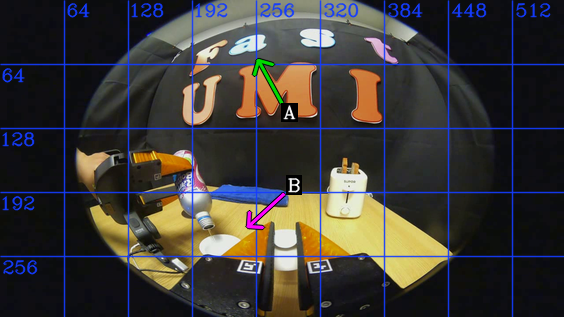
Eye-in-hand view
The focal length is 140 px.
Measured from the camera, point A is 584 mm away.
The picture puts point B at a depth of 383 mm.
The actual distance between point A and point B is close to 893 mm.
